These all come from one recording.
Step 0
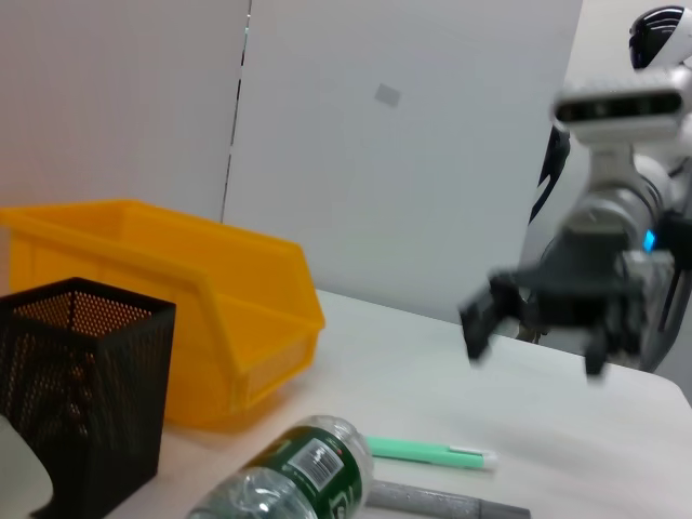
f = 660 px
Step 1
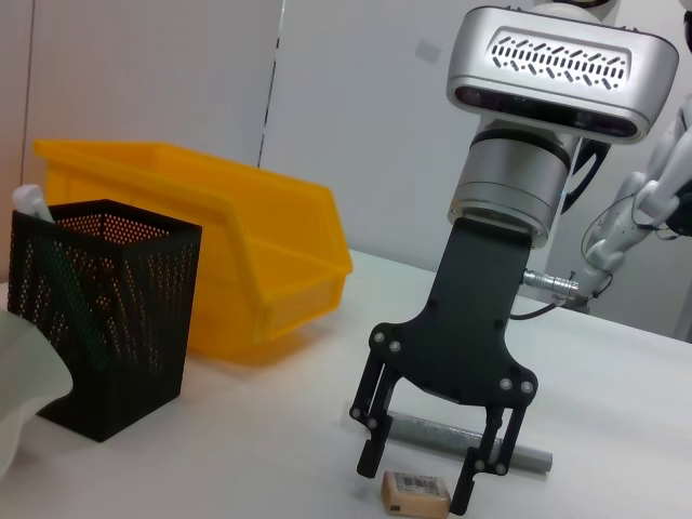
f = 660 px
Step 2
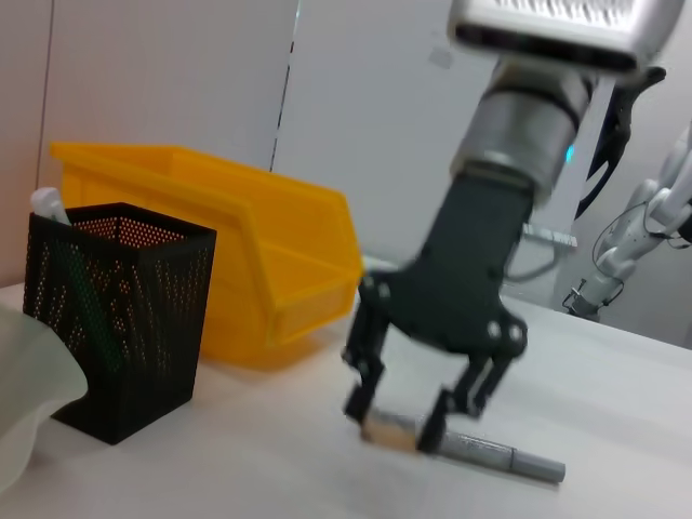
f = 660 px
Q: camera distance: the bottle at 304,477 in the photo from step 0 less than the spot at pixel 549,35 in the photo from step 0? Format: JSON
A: {"result": true}
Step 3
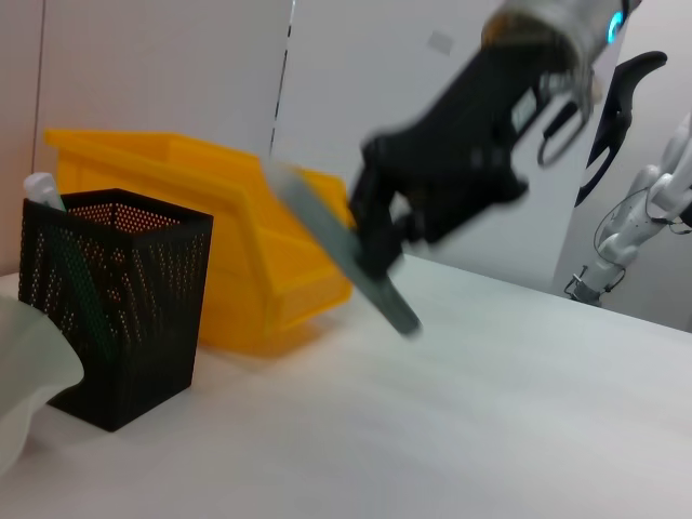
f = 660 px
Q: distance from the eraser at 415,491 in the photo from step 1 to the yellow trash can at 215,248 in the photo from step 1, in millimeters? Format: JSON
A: {"result_mm": 204}
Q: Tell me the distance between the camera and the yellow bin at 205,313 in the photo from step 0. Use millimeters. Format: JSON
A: {"result_mm": 433}
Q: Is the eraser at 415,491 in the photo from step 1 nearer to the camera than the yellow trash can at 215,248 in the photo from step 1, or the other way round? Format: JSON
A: {"result": "eraser"}
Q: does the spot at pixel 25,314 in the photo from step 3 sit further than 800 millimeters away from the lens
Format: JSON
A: {"result": false}
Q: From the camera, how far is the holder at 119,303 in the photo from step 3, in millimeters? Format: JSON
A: {"result_mm": 331}
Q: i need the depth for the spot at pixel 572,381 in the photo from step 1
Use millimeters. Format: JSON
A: {"result_mm": 568}
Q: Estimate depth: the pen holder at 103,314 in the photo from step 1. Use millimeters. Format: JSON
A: {"result_mm": 334}
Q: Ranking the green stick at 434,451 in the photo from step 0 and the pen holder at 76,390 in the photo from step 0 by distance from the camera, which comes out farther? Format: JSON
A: {"result": "green stick"}
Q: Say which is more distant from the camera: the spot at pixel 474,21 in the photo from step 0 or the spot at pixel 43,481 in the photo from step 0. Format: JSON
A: {"result": "spot at pixel 474,21 in the photo from step 0"}
